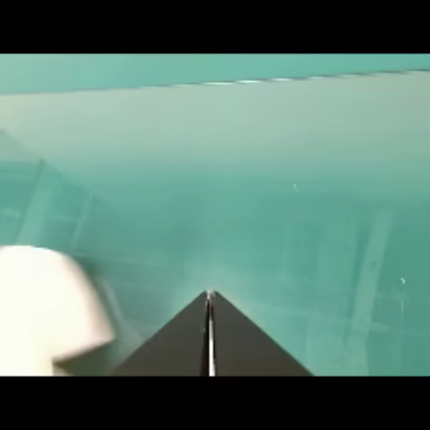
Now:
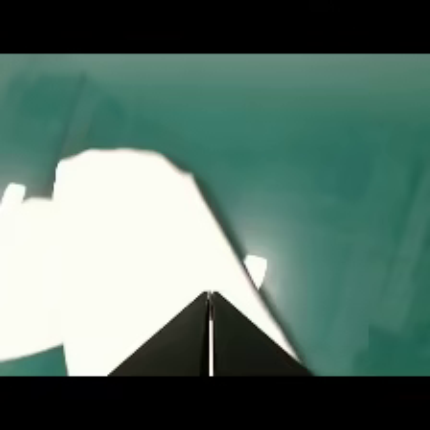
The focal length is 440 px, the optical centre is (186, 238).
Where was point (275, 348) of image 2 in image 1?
on the gripper
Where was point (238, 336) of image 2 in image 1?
on the gripper
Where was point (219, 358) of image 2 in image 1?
on the gripper
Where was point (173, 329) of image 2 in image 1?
on the gripper
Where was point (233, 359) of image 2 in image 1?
on the gripper
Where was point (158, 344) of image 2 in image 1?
on the gripper
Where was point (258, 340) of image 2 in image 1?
on the gripper
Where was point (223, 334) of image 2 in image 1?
on the gripper
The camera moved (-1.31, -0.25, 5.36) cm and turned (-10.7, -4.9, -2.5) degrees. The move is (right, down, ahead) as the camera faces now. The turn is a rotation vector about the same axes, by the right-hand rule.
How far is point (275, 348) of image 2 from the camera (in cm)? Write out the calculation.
Match in image 1: it moves with the camera, so can't triangulate
Depth ≈ 12.1 cm
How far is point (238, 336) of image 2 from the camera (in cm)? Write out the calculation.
Match in image 1: it moves with the camera, so can't triangulate
Depth ≈ 12.7 cm
